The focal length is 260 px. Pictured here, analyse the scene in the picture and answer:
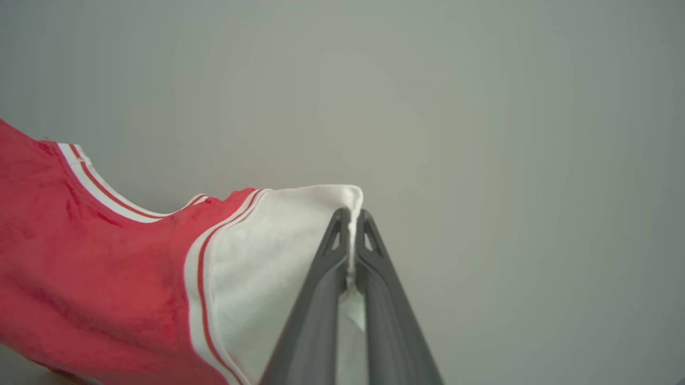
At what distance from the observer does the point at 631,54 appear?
0.219 m
